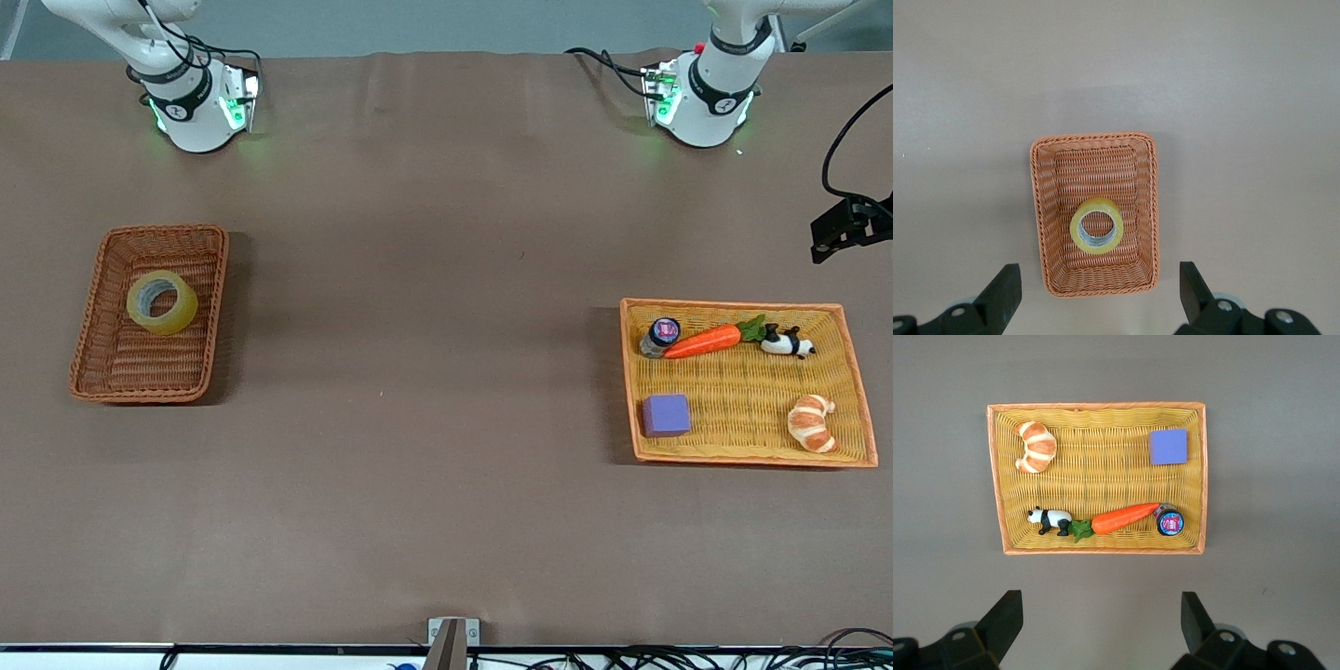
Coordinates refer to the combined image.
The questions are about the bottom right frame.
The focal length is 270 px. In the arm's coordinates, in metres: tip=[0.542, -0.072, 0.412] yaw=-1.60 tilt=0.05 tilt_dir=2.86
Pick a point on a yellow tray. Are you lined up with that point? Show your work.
Yellow tray: at (998, 495)
Spot straight below the gripper: (1116, 508)
Gap right in the image: about -0.221 m
Gap up in the image: about 0.037 m
Image right, in the arm's axes = (cos(yaw), sin(yaw)) = (cos(-1.60), sin(-1.60)) = (-0.029, -1.000)
Image up, in the arm's axes = (-sin(yaw), cos(yaw)) = (1.000, -0.029)
Move = gap right * image right + gap up * image up = -0.221 * (-0.029, -1.000) + 0.037 * (1.000, -0.029) = (0.043, 0.220) m
Target = tip + move = (0.542, -0.072) + (0.043, 0.220) = (0.585, 0.148) m
Distance to move = sqrt(0.043^2 + 0.220^2) = 0.224 m
Lined up (within 0.02 m)? 0.224 >= 0.02, so no
